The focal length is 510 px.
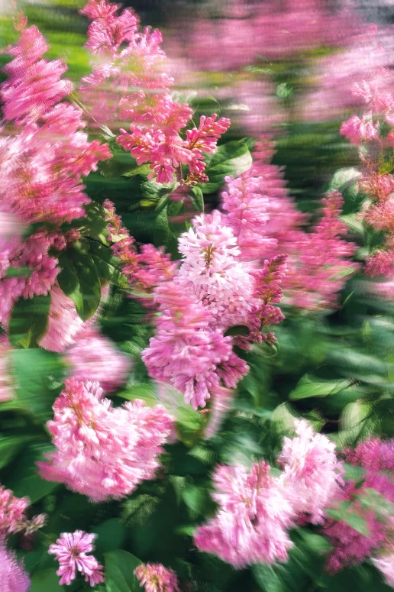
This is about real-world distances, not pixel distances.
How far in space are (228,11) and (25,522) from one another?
23.0 inches

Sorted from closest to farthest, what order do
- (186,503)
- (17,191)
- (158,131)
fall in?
1. (17,191)
2. (158,131)
3. (186,503)

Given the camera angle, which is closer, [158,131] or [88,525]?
[158,131]

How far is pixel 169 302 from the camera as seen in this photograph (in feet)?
1.41

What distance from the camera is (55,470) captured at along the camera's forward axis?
0.51 metres

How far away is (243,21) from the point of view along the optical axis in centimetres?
40

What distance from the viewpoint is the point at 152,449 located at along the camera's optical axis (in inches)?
19.2

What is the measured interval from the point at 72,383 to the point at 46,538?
0.99 ft

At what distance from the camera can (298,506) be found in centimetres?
51

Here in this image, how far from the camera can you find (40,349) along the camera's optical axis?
1.66ft

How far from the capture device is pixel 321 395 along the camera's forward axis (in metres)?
0.58

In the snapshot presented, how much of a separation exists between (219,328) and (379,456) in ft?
0.66

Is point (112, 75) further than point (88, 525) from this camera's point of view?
No

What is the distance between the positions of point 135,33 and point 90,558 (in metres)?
0.56

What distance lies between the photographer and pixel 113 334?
528mm

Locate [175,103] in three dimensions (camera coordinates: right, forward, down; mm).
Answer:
(-20, 463, -175)

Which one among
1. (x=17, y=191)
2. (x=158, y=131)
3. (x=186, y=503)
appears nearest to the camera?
(x=17, y=191)

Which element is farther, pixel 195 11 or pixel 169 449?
pixel 169 449

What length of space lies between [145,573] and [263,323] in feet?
1.07

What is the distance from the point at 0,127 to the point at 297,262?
279 mm

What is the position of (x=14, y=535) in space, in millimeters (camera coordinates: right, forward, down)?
(-231, 640, 302)

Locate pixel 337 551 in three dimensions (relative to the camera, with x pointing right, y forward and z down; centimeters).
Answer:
(15, 54, 27)

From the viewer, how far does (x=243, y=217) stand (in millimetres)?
471
